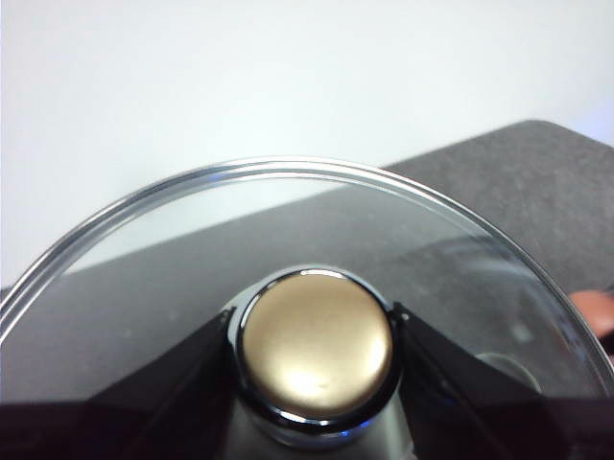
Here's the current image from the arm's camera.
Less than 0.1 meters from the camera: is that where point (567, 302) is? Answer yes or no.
No.

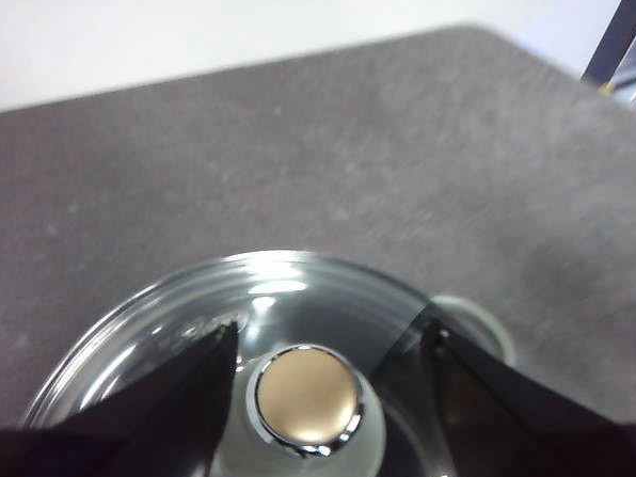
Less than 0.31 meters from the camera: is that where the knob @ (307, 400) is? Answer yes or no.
Yes.

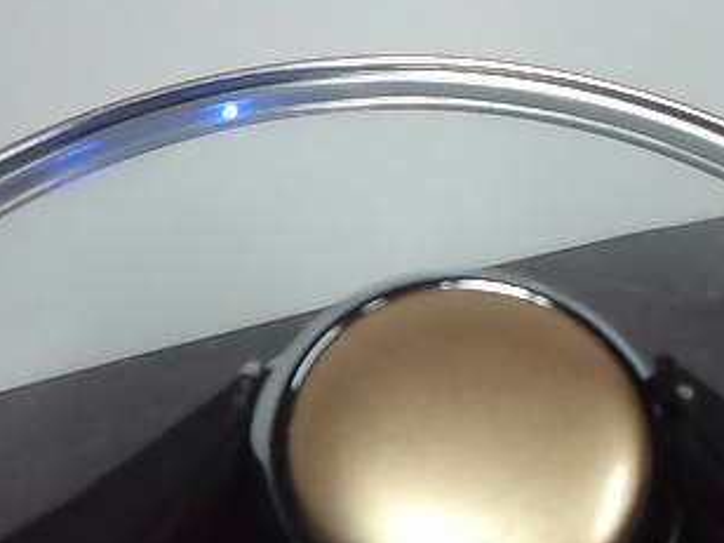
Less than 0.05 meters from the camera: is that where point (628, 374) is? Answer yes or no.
No.

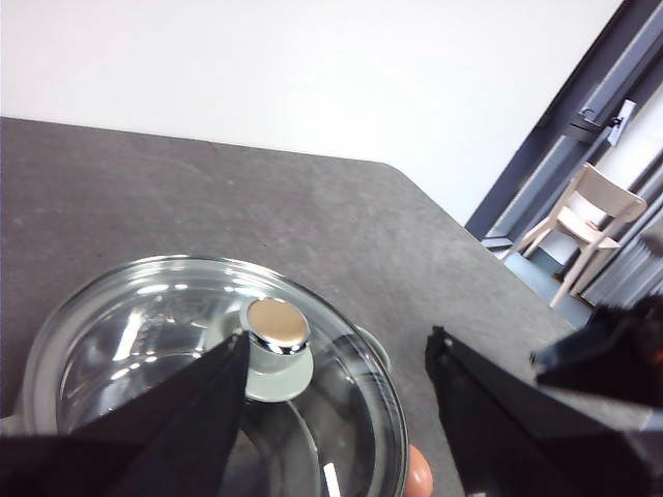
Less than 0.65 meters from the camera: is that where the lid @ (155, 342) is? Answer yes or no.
Yes.

